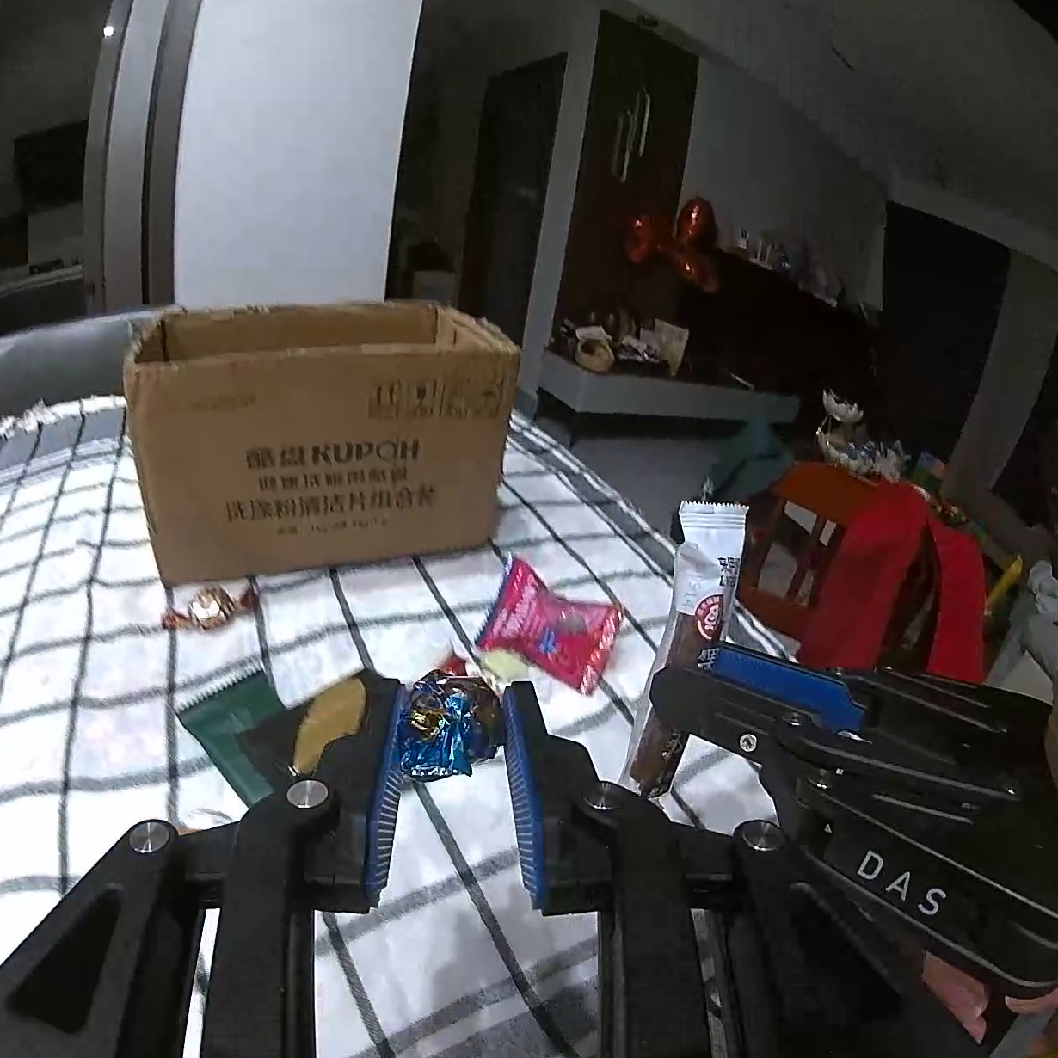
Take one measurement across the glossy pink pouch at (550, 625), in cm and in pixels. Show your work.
True span ≈ 7.6 cm
Opposite edges: (493, 602), (612, 651)
Apparent span = √((612 - 493)² + (651 - 602)²) = 129 px
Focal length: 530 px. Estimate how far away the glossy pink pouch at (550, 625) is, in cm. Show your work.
Depth = focal length · true span / apparent span = 530 · 7.6 / 129 = 31.2 cm
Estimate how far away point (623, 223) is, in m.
2.136
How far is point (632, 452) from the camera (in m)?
2.487
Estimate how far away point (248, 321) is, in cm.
35.2
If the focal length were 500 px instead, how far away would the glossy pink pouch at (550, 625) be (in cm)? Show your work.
Depth = focal length · true span / apparent span = 500 · 7.6 / 129 = 29.5 cm
